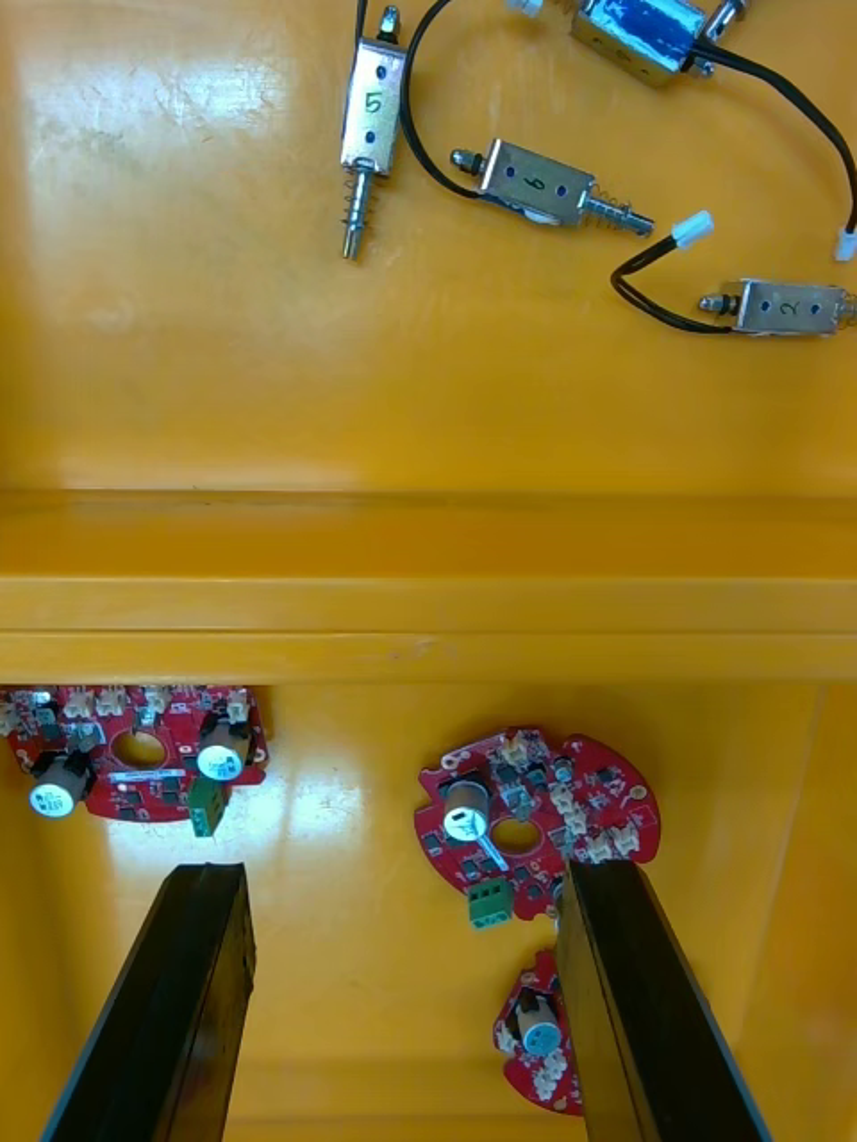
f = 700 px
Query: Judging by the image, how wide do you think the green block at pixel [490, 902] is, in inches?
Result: 0.7in
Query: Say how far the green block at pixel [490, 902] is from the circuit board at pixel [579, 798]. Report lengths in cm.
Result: 5.9cm
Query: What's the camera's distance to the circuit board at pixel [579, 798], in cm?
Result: 25.6cm
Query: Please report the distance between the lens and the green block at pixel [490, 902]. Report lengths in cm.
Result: 27.3cm
